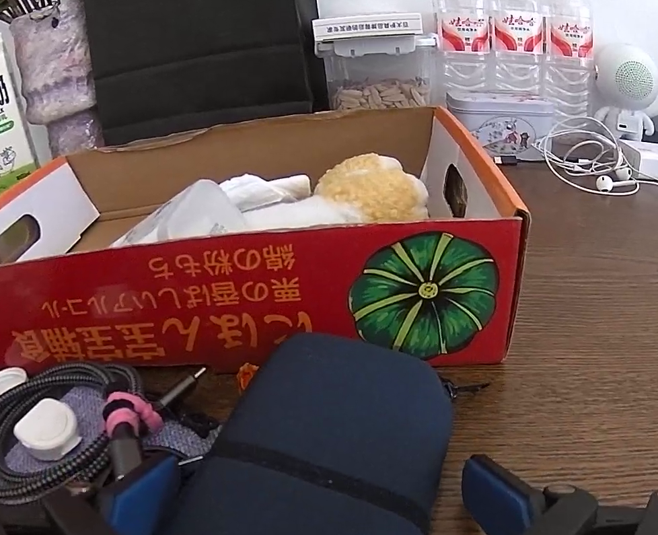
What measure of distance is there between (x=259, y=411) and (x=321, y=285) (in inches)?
2.47

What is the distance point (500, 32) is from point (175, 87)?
360mm

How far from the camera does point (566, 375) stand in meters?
0.200

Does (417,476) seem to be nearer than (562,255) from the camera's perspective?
Yes

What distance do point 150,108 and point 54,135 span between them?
0.488 ft

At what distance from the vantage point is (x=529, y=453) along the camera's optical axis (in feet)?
0.542

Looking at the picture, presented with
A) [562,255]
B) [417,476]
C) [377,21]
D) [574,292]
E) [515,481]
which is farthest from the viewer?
[377,21]

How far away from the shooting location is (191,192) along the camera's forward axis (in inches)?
8.78

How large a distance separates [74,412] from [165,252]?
0.089 m

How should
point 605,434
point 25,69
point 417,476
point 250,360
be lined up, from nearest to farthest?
point 417,476 → point 605,434 → point 250,360 → point 25,69

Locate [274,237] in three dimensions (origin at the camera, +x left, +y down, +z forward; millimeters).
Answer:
(20, -11, 183)

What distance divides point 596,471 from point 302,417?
110 millimetres

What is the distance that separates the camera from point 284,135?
38.9 centimetres

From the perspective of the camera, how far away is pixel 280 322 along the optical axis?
203 millimetres

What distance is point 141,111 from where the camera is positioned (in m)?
0.531

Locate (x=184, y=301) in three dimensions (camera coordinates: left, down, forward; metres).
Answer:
(0.059, 0.013, 0.200)

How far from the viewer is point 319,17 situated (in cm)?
55.6

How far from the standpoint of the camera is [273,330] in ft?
0.676

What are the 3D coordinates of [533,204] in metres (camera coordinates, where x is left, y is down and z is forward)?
(-0.160, -0.053, 0.371)

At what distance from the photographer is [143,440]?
0.169m

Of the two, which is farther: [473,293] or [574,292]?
[574,292]

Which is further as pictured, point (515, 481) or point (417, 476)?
point (417, 476)

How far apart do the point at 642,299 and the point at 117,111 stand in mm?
551
